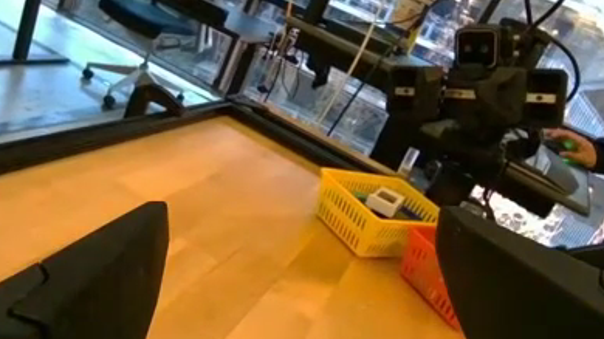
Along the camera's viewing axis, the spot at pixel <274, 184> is 65.4 centimetres out.
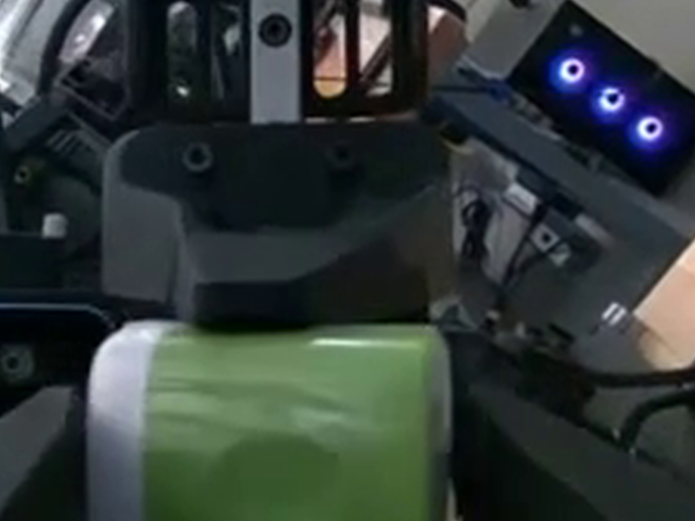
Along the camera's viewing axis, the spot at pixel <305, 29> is 19.1 centimetres out.
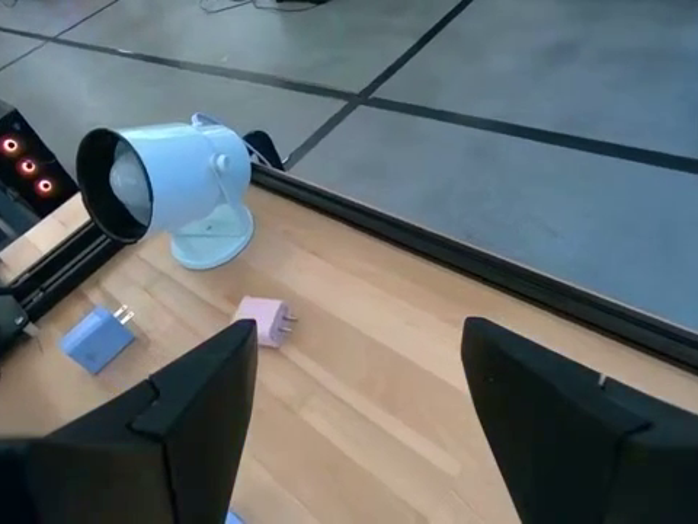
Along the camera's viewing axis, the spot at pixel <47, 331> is 52.5 centimetres out.
